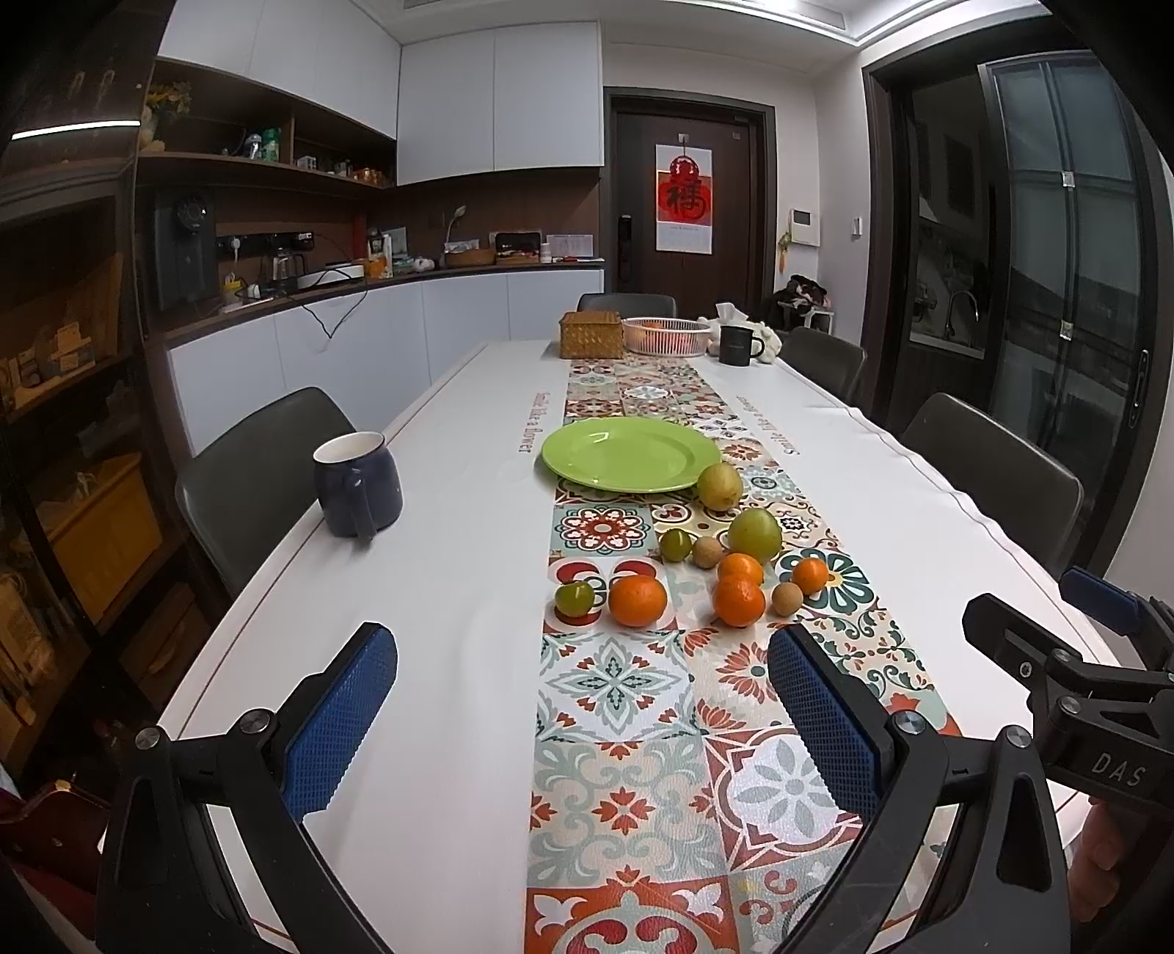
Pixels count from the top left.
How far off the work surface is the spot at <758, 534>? 3.8 cm
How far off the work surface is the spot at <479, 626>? 0.0 cm
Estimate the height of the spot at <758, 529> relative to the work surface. 4.0 cm
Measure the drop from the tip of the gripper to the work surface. 14.8 cm
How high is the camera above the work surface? 24.4 cm
